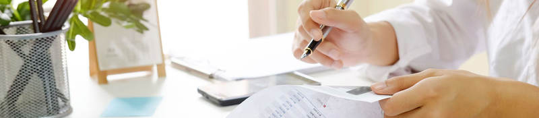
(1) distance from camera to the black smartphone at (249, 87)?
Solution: I'd estimate 0.932 metres.
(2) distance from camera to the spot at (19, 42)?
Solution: I'd estimate 0.821 metres.
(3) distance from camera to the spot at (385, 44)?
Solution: I'd estimate 0.966 metres.
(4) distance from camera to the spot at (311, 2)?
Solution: I'd estimate 0.893 metres.
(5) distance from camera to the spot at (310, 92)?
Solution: I'd estimate 0.727 metres.
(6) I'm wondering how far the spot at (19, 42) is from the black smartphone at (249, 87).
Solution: I get 0.260 metres.
